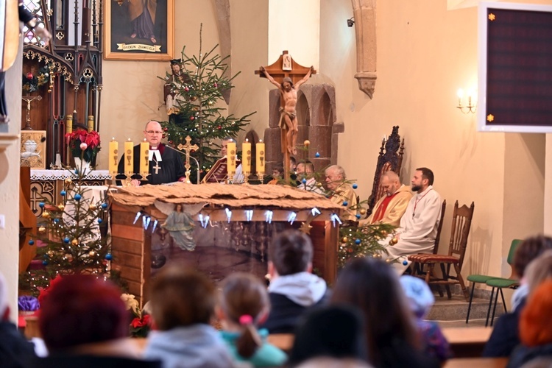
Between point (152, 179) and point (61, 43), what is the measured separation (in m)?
7.82

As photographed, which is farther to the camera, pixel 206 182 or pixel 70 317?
pixel 206 182

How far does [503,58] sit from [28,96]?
1247 cm

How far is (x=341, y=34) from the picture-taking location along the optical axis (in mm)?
18835

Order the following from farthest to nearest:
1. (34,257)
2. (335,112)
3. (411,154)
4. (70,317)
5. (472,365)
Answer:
(335,112), (411,154), (34,257), (472,365), (70,317)

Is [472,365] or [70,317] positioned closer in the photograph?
[70,317]

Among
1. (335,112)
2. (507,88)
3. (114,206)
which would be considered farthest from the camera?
(335,112)

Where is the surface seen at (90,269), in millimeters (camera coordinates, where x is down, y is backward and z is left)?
(718, -10436, 1555)

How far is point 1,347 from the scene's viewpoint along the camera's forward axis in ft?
15.0

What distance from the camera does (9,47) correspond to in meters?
8.96

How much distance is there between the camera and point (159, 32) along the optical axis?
71.9ft

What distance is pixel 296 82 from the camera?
12079 mm

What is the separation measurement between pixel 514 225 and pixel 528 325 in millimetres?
9214

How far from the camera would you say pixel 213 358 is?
3882 mm

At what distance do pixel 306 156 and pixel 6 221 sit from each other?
9.83m

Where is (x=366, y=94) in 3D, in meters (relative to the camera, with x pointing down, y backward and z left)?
(-1.28, -17.89, -1.29)

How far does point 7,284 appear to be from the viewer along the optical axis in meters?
9.13

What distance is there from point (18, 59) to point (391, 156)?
783 cm

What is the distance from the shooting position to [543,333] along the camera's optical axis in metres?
4.25

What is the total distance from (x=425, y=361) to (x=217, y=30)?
61.4 feet

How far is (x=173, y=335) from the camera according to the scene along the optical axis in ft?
12.8

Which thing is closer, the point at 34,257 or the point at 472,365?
the point at 472,365

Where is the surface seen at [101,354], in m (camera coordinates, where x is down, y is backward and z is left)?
(0.49, -3.58, 0.50)
